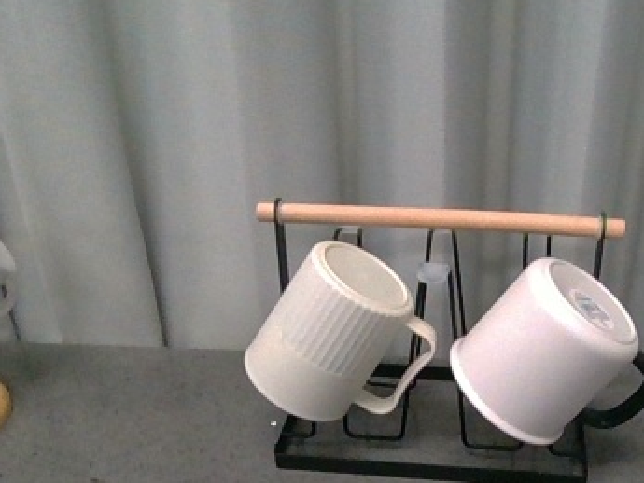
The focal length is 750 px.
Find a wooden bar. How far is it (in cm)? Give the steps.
Position in the image: (294, 211)
Endpoints: (256, 210), (623, 228)
Size in pixels = sqrt((623 - 256)**2 + (228 - 210)**2) = 367 px
True size ~ 24.8 cm
Depth = focal length * true size / size in pixels = 750 * 24.8 / 367 = 50.7 cm
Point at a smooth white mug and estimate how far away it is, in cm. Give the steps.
Position in the image: (344, 308)
Endpoints: (297, 414), (392, 271)
Size in pixels = sqrt((392 - 297)**2 + (414 - 271)**2) = 172 px
True size ~ 11.3 cm
Depth = focal length * true size / size in pixels = 750 * 11.3 / 172 = 49.3 cm
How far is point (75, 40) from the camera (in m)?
0.548
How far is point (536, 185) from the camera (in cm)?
62.8
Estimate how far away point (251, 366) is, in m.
0.493
